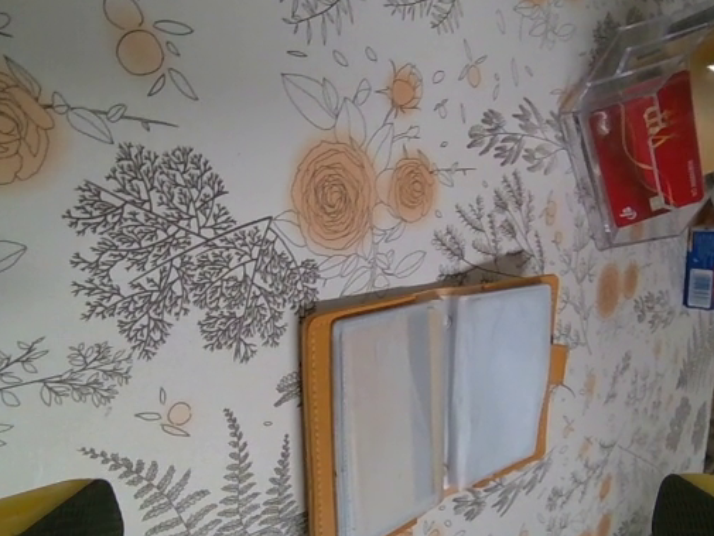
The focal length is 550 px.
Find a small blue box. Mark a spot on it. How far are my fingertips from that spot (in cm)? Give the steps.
Where the fingertips would meet: pixel (385, 502), depth ≈ 9.4 cm
Small blue box: pixel (707, 263), depth ≈ 49.4 cm
Forward = object depth − fingertip depth = 49.4 − 9.4 = 40.0 cm
Right of the fingertips ≈ 29.9 cm
Down from the fingertips ≈ -6.8 cm
Distance = √(forward² + right² + down²) = √(40.0² + 29.9² + (-6.8)²) = 50.4 cm
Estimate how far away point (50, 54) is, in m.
0.130
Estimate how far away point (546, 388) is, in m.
0.290
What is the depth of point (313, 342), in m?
0.192
